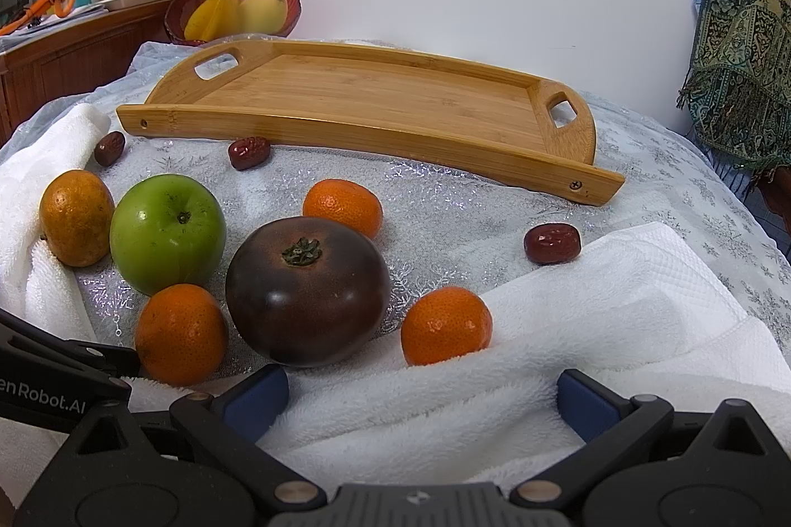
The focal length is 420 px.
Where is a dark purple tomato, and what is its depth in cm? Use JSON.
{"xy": [308, 285], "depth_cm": 14.0}
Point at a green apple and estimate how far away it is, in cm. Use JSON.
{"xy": [168, 224], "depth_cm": 14.9}
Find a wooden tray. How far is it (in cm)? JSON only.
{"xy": [469, 116], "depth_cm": 33.1}
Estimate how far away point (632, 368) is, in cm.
16.0
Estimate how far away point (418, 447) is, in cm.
12.1
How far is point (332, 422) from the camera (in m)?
0.128
